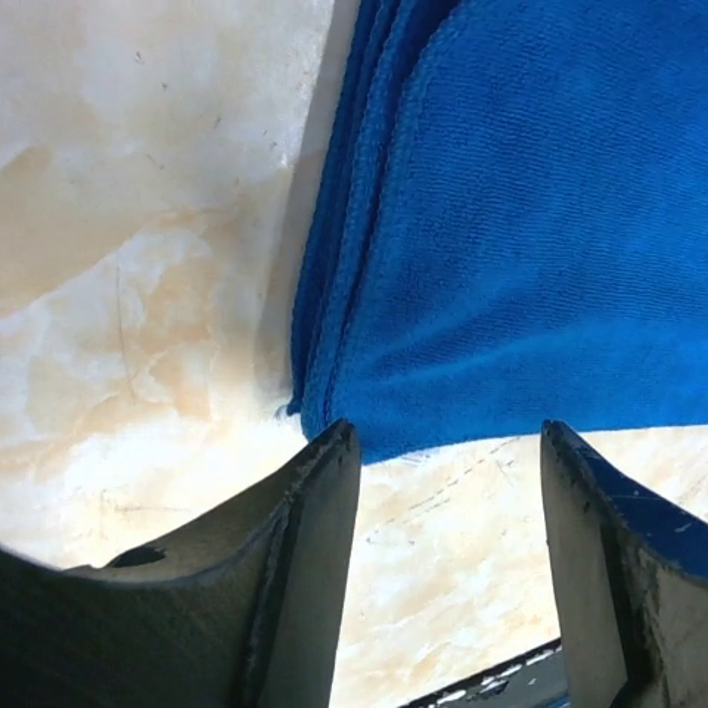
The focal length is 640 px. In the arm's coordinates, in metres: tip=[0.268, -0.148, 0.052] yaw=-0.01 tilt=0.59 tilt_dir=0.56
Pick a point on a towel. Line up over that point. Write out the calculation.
Towel: at (643, 183)
Going straight down, the gripper lands at: (383, 362)
Error right in the picture ≈ 0.090 m
Error up in the picture ≈ 0.037 m
Picture right, in the arm's axes = (cos(yaw), sin(yaw)) = (cos(-0.01), sin(-0.01)) = (1.000, -0.010)
Picture up, in the arm's axes = (-sin(yaw), cos(yaw)) = (0.010, 1.000)
Move = error right × picture right + error up × picture up = 0.090 × (1.000, -0.010) + 0.037 × (0.010, 1.000) = (0.090, 0.036) m
Goal = tip + move = (0.268, -0.148) + (0.090, 0.036) = (0.358, -0.112) m
Length of the move = √(0.090² + 0.036²) = 0.097 m
Lined up before moving (within 0.02 m)? 0.097 ≥ 0.02, so no
